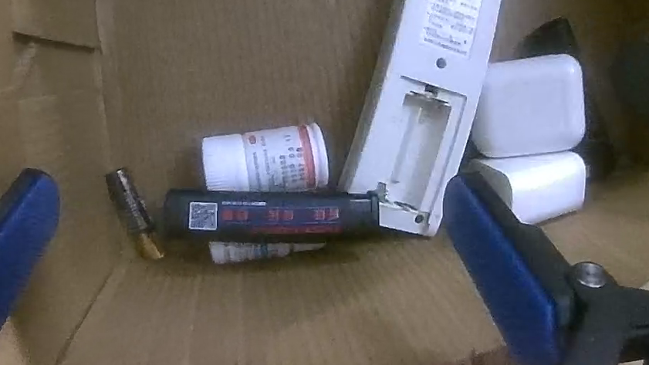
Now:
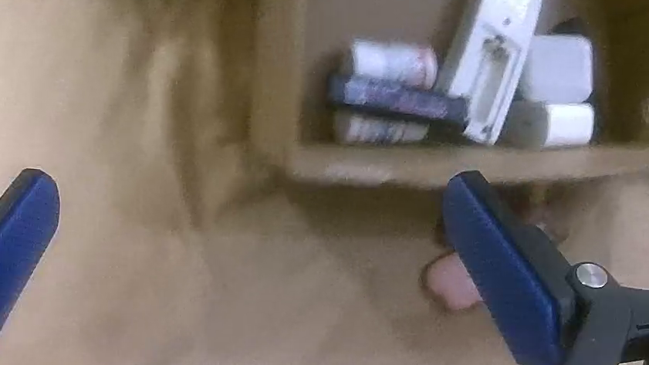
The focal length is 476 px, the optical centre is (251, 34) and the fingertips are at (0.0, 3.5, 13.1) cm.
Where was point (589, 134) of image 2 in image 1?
[581, 197]
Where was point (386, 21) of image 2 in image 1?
[260, 93]
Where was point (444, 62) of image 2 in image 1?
[351, 139]
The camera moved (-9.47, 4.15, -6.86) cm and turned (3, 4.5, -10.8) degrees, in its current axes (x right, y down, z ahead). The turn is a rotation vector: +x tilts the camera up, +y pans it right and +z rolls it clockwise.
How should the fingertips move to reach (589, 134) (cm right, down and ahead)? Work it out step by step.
Same point in image 1: (581, 197)
Lens distortion: too large to triangulate
Depth by eye ≈ 23.6 cm
Right of the camera ≈ 21.0 cm
Down from the camera ≈ 6.2 cm
Offset = (right, down, depth) − fingertips = (21.0, 6.2, 23.6) − (0.0, 3.5, 13.1) = (21.0, 2.7, 10.5) cm
Between the fingers? no
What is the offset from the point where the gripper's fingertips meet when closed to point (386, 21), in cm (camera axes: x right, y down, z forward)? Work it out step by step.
Same point in image 1: (260, 93)
Lens distortion: small
Without the rotation = (260, 93) rotated by (-3, -4.5, 10.8) degrees = (209, 116)
Shift in x = 209 − 386 = -177 px
Pixels from centre = 209 − 251 = -42 px
Depth = (focal length × move right − pixels from centre × move ahead) ÷ shift = (476 × (-9.47) − (-42) × (-6.86)) ÷ (-177) = (-4507.72 − 288.12) ÷ (-177) = -4795.84 ÷ (-177) = 27.1 cm
Right of the camera ≈ 7.9 cm
Down from the camera ≈ -0.8 cm
Offset = (right, down, depth) − fingertips = (7.9, -0.8, 27.1) − (0.0, 3.5, 13.1) = (7.9, -4.3, 14.0) cm
Between the fingers? no
